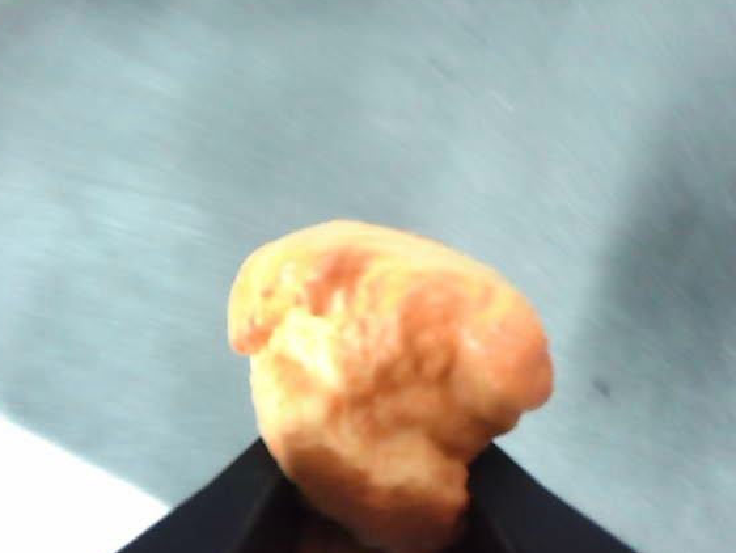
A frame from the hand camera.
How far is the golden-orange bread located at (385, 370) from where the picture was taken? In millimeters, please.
Approx. 78 mm.
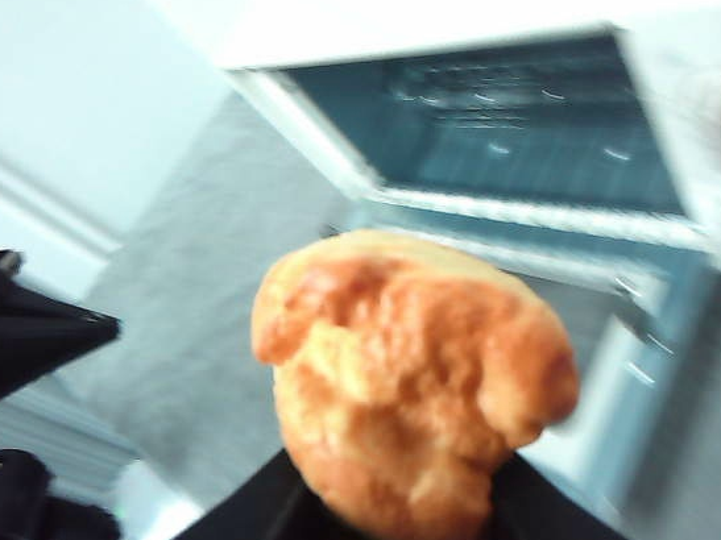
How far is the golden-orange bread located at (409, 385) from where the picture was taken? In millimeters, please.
Approx. 79 mm.
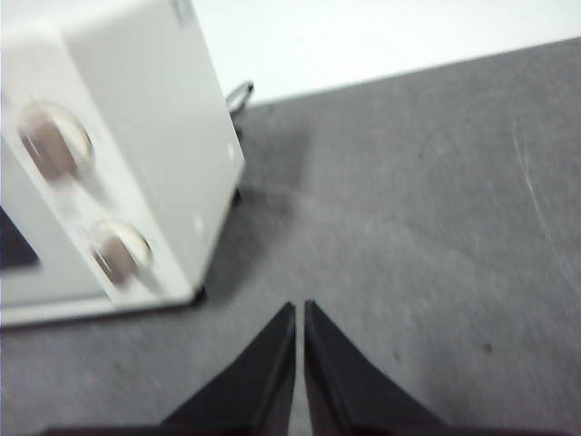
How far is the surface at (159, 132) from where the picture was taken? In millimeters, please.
Approx. 269 mm.
